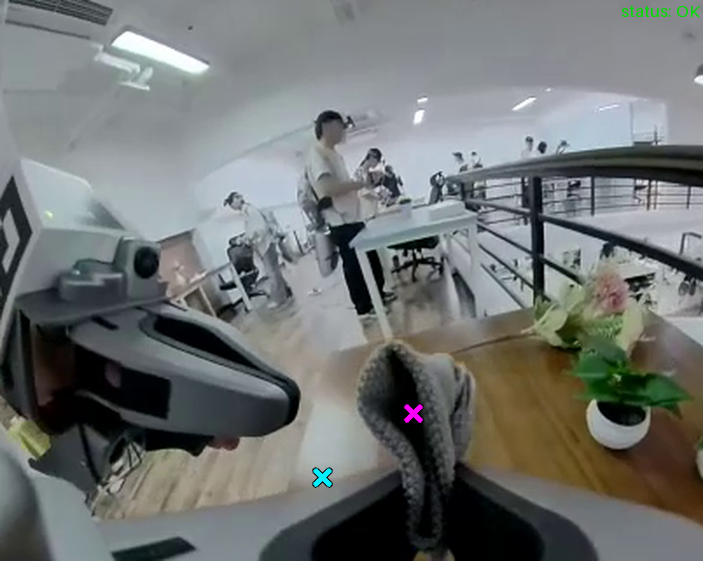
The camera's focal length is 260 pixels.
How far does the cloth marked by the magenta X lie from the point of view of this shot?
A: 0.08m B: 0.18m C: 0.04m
A
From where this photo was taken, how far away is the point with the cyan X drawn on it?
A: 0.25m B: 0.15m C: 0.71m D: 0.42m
A
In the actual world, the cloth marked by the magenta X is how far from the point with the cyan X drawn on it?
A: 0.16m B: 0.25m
B
